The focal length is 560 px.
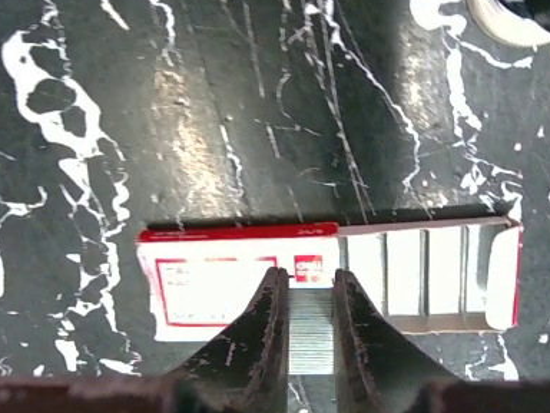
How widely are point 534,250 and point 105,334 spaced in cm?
16.2

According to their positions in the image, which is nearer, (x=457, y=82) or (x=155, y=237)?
(x=457, y=82)

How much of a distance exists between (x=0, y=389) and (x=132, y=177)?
0.542 feet

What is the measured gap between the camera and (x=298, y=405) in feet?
0.724

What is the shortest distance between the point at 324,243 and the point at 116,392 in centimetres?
15.1

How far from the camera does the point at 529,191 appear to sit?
0.591 feet

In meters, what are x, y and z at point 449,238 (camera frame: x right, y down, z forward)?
(0.058, 0.011, 0.182)

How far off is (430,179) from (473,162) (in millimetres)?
15

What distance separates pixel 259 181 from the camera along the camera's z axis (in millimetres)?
191

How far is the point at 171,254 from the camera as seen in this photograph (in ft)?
0.633

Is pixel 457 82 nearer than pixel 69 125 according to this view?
Yes

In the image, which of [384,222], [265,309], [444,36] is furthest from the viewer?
[384,222]

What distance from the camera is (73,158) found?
7.74 inches

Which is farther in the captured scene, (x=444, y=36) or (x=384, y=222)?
(x=384, y=222)

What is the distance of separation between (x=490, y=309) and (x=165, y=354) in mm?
123

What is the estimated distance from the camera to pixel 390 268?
18.8 cm

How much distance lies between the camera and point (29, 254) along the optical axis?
0.212m

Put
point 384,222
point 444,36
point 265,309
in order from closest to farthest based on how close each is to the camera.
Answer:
point 265,309
point 444,36
point 384,222

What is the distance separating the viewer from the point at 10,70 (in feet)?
0.621

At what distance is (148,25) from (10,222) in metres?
0.088

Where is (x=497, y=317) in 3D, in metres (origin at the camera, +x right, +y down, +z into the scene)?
(0.076, 0.038, 0.186)

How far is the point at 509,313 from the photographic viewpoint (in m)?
0.185

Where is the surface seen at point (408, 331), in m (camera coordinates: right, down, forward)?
(0.048, 0.045, 0.197)
